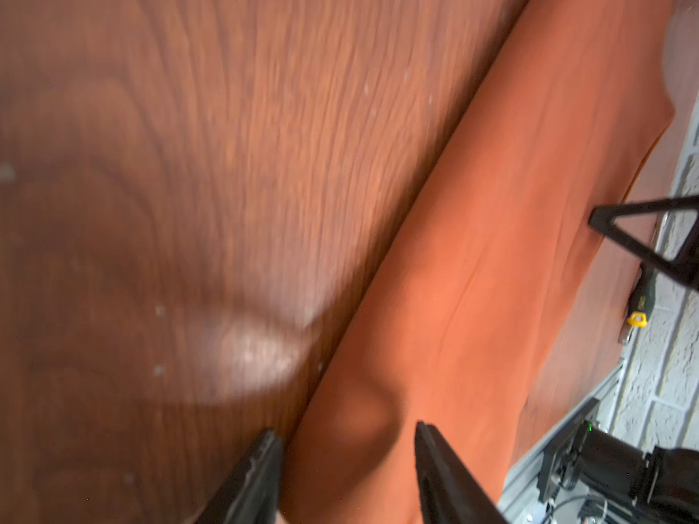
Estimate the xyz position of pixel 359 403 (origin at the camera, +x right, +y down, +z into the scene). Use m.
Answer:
(0.003, 0.044, 0.097)

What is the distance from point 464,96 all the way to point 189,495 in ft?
0.518

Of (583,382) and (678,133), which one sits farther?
(678,133)

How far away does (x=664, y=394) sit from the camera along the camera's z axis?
1.739 ft

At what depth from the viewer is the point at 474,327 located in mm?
140

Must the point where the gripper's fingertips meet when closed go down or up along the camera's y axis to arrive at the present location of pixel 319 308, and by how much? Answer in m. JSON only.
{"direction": "up", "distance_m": 0.038}

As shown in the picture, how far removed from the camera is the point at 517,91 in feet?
0.396

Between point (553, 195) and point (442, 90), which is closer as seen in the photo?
point (442, 90)

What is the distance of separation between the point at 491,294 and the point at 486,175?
56 mm

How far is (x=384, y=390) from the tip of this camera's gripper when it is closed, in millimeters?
17

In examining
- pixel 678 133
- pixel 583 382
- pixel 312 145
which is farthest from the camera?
pixel 678 133

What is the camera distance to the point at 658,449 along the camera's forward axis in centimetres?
31.9

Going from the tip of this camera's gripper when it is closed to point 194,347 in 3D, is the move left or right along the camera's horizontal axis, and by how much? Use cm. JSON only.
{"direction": "left", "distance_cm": 4.0}

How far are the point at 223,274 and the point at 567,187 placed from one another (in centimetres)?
19.8

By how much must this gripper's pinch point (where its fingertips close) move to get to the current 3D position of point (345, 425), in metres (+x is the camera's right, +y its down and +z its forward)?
(-0.002, -0.003, 0.000)

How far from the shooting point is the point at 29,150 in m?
0.053

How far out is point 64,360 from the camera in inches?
2.37

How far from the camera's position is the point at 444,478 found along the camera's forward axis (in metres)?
0.068

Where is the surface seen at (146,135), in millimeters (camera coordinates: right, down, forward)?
(-42, -25, 62)

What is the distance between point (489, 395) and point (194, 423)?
150 millimetres

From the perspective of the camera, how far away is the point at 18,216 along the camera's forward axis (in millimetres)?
53

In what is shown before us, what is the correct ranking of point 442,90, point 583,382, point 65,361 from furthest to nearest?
point 583,382 → point 442,90 → point 65,361

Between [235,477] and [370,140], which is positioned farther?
[370,140]

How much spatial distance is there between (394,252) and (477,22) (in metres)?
0.091

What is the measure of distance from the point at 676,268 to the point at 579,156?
4.40 inches

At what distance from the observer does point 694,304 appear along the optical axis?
0.497 m

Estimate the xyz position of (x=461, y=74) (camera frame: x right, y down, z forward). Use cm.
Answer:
(4.4, -6.8, 11.6)
